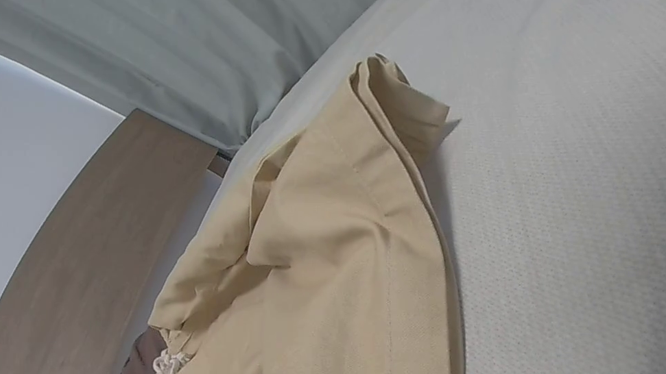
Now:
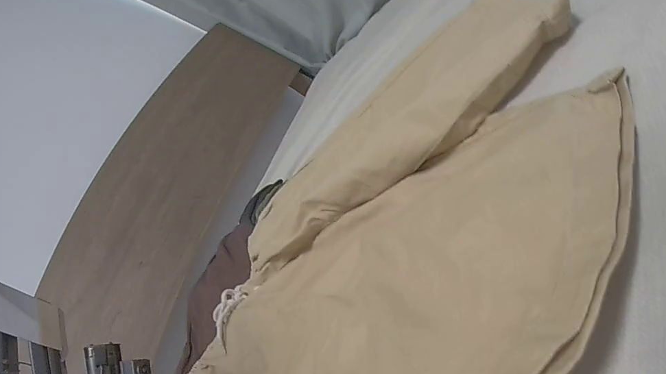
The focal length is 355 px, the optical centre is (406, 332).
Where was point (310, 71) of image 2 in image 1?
[227, 154]
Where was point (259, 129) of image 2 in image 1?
[178, 215]
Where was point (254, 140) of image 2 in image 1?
[173, 227]
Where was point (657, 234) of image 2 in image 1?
out of view
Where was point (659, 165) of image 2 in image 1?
[494, 310]
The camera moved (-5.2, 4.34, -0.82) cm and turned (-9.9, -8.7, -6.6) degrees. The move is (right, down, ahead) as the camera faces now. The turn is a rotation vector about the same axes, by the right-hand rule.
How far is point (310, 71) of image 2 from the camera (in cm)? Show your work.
Match in image 1: (227, 154)
Lens distortion: too large to triangulate
Depth ≈ 121.6 cm
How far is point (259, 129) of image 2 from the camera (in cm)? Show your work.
Match in image 1: (178, 215)
Lens distortion: too large to triangulate
Depth ≈ 110.9 cm
